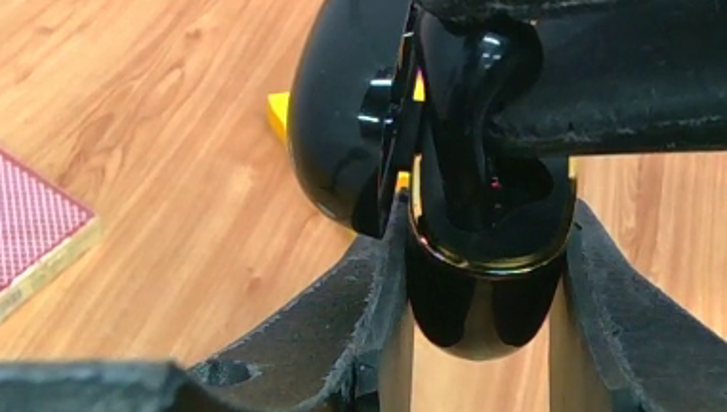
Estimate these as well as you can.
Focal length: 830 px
1. closest to cam between the point at [287, 288] and the point at [455, 288]?
The point at [455, 288].
2. closest to cam between the point at [722, 275] and the point at [239, 369]?
The point at [239, 369].
3. closest to cam between the point at [105, 317] and the point at [621, 403]?
The point at [621, 403].
4. Need depth of the point at [613, 378] from the camera. Measure in cm. Don't use digits.
Eight centimetres.
5. How far is it from the point at [105, 317] over to the point at [613, 378]? Measure in cm. Don't use digits.
Thirty-seven centimetres.
